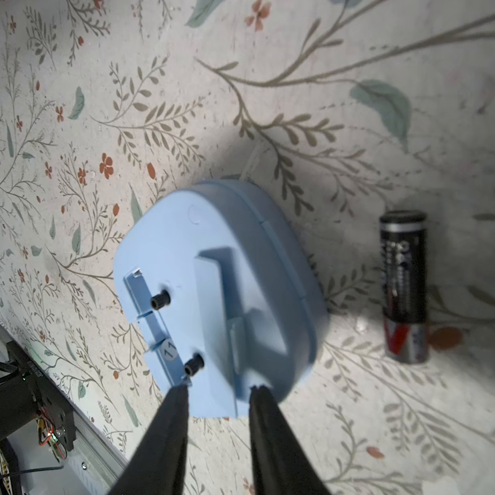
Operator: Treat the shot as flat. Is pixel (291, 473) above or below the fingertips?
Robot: below
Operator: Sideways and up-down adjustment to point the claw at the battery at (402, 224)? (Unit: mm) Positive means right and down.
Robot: 56, -54
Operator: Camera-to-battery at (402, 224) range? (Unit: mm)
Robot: 87
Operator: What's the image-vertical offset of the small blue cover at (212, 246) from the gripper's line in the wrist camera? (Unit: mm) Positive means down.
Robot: -41
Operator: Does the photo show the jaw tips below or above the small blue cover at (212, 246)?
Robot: below
